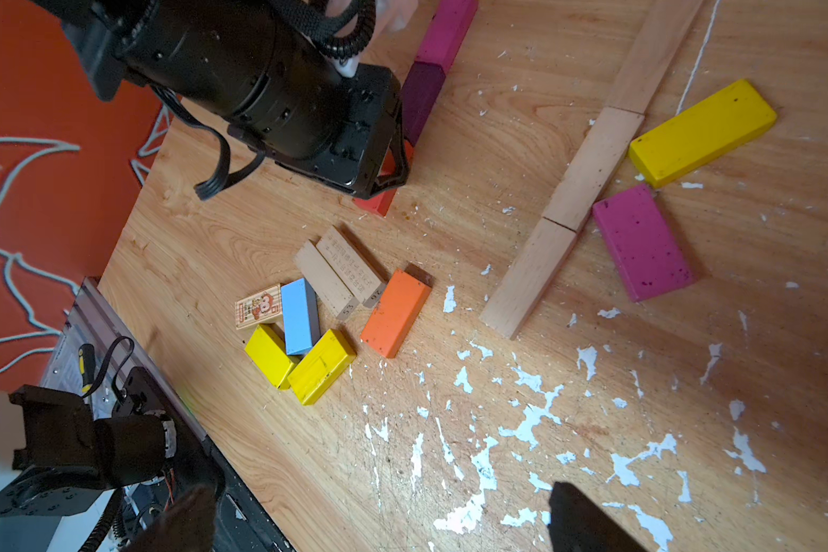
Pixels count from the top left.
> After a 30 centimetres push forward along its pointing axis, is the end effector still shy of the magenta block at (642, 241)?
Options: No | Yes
No
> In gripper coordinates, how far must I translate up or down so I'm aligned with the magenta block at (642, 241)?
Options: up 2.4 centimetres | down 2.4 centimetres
up 2.4 centimetres
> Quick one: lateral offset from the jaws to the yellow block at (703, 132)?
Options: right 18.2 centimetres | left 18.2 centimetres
right 18.2 centimetres
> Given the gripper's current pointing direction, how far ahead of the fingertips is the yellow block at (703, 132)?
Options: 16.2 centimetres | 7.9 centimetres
16.2 centimetres
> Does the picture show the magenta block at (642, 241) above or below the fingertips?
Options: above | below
above
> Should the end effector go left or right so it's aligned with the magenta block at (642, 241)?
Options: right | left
right
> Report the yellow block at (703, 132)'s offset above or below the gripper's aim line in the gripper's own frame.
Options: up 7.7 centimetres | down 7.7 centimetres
up 7.7 centimetres
